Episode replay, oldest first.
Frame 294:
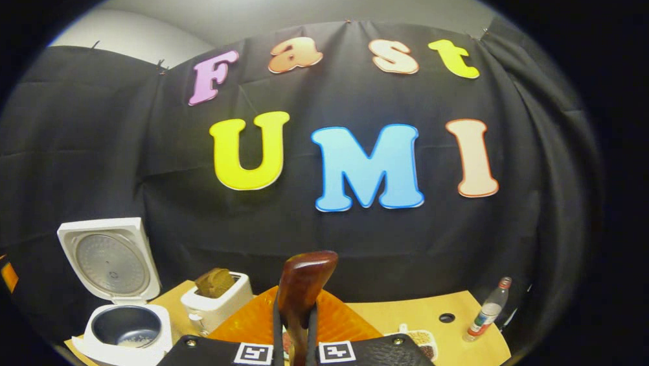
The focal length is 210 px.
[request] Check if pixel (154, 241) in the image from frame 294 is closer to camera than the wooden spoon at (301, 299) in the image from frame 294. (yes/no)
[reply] No.
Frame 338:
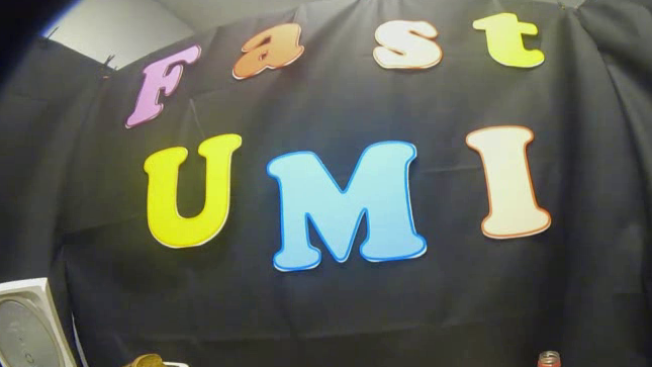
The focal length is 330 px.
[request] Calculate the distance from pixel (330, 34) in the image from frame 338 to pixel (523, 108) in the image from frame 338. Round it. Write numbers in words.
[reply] Sixty-one centimetres.
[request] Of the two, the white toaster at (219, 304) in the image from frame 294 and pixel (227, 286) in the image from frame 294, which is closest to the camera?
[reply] The white toaster at (219, 304) in the image from frame 294.
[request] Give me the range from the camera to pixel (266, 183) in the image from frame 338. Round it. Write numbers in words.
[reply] Eighty centimetres.
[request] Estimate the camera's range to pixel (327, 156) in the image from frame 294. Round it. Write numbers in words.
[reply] Sixty-eight centimetres.
